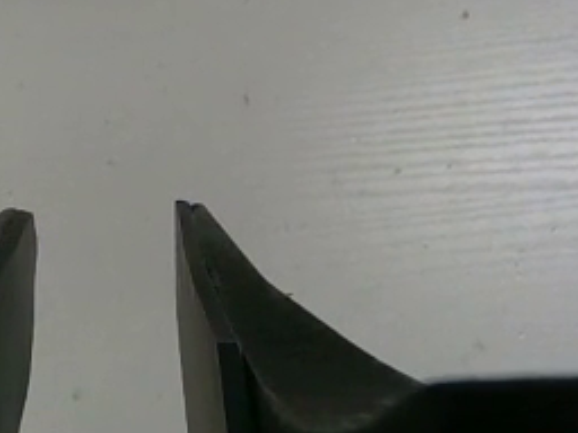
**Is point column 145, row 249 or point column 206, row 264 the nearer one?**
Point column 206, row 264.

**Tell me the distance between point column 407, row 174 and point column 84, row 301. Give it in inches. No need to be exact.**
5 inches.

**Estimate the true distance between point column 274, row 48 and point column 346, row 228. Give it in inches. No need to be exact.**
3 inches.

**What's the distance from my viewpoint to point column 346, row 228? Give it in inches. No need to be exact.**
13 inches.

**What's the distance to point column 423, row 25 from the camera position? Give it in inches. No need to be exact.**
13 inches.

